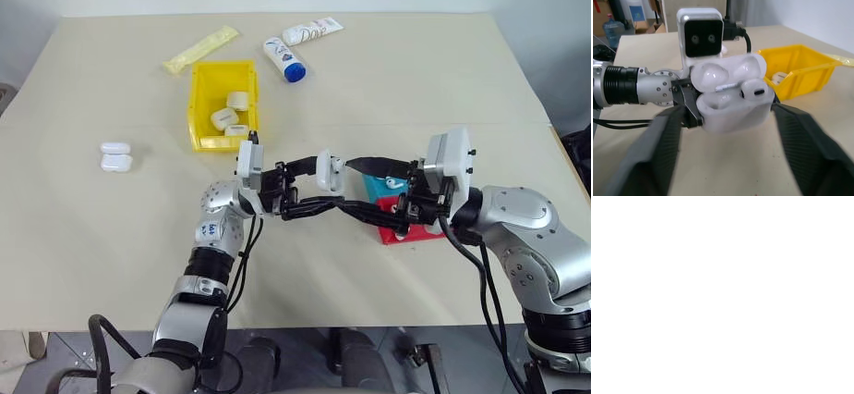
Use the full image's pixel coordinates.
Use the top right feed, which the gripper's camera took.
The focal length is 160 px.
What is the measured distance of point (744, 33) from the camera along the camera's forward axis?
0.648 feet

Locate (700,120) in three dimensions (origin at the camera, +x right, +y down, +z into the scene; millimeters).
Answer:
(-14, 15, 103)

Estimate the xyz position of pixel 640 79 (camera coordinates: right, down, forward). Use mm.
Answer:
(-110, -24, 217)

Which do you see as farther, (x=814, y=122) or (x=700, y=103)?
(x=700, y=103)

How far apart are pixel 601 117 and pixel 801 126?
331 mm

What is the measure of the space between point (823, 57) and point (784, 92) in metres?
0.151

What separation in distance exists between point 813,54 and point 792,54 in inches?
1.91

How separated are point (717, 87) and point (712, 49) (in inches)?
3.73

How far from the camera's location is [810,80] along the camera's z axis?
0.344 m

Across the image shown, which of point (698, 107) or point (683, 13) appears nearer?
point (698, 107)

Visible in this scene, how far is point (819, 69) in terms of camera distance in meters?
0.329

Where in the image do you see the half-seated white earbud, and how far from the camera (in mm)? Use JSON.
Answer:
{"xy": [754, 90], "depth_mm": 102}

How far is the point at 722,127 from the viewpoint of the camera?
0.106 meters

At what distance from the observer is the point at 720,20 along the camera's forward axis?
0.551ft

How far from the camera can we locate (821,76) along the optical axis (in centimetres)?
35.6

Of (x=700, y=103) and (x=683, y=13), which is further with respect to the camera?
(x=683, y=13)

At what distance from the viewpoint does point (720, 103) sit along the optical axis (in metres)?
0.104

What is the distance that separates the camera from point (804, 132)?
0.223ft
